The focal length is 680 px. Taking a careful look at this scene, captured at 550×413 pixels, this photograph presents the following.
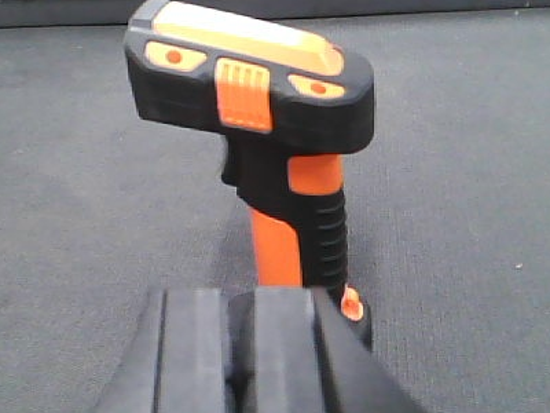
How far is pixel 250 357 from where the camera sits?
0.096 m

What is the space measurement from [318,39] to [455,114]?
12.87 inches

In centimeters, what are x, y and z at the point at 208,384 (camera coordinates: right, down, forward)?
(-0.9, 2.3, 9.0)

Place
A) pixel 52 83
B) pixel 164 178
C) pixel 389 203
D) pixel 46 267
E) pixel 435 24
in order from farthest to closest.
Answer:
pixel 435 24
pixel 52 83
pixel 164 178
pixel 389 203
pixel 46 267

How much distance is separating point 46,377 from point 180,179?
20.4 centimetres

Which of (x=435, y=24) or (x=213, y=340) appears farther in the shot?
(x=435, y=24)

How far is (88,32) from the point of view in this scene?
0.853 m

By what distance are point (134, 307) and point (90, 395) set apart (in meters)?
0.067

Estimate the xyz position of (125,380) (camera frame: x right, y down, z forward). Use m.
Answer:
(-0.020, 0.023, 0.092)

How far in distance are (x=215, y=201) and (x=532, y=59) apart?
362 millimetres

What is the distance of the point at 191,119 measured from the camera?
0.273m

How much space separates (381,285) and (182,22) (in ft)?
0.684

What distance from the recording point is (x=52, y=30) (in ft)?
2.853

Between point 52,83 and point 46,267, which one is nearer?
point 46,267

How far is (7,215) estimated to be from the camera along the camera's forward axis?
50.7 cm

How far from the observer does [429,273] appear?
0.418 metres

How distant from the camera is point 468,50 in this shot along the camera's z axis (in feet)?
2.294

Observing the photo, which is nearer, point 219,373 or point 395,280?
point 219,373

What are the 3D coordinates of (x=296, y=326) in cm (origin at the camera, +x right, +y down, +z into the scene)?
(0.3, 1.8, 10.2)

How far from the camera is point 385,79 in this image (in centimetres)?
65.4

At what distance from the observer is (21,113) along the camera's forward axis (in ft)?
2.161

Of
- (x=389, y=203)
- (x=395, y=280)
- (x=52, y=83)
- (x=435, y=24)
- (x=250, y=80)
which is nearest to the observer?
(x=250, y=80)

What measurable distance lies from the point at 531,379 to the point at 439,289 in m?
0.073
